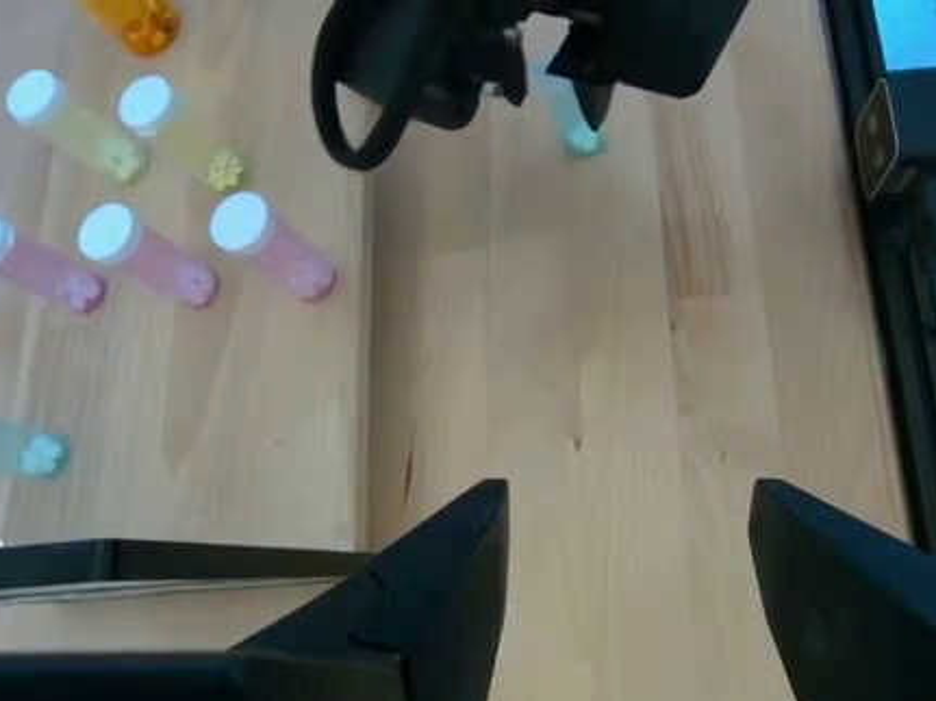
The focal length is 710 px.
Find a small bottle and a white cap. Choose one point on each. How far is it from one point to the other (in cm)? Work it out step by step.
Small bottle: at (105, 148), depth ≈ 37.3 cm
White cap: at (109, 235), depth ≈ 30.1 cm
Difference across the image ≈ 8.0 cm
Depth difference = 37.3 − 30.1 = 7.2 cm
Straight-line distance = √(difference across the image² + depth difference²) = √(8.0² + 7.2²) = 10.8 cm
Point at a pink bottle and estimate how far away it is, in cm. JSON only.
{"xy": [22, 261], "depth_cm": 32.7}
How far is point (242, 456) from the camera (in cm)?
32.8
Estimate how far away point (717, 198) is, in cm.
36.9
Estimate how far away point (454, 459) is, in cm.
35.6
